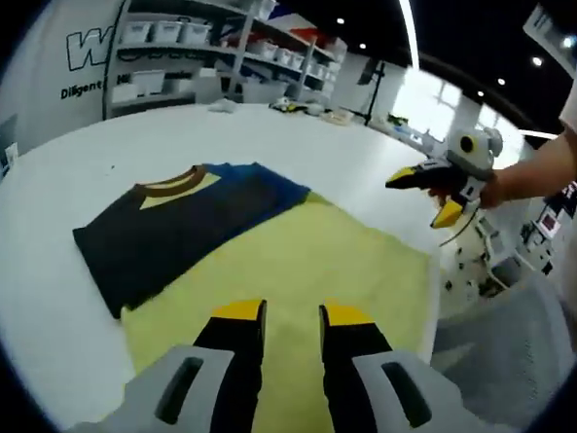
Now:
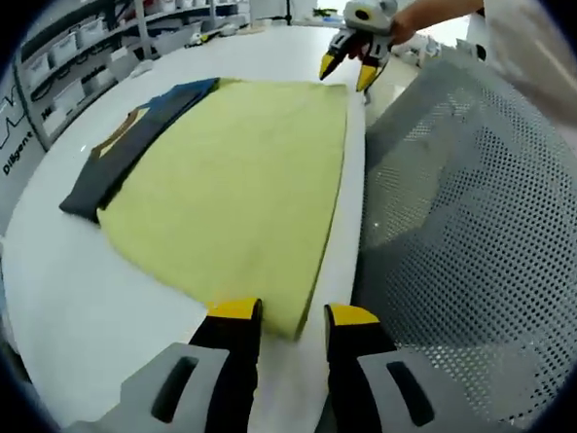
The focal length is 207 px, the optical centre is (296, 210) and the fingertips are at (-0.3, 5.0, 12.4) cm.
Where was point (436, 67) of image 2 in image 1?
[518, 293]
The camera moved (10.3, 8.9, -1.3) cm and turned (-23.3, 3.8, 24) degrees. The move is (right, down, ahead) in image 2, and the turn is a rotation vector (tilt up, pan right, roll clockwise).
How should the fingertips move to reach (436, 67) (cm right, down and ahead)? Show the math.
In image 1: (518, 293)
Lens distortion: too large to triangulate
Depth ≈ 14.8 cm
Right of the camera ≈ 15.7 cm
Down from the camera ≈ -16.1 cm
Offset = (right, down, depth) − fingertips = (15.7, -16.1, 14.8) − (-0.3, 5.0, 12.4) = (16.0, -21.1, 2.4) cm
Between the fingers? no
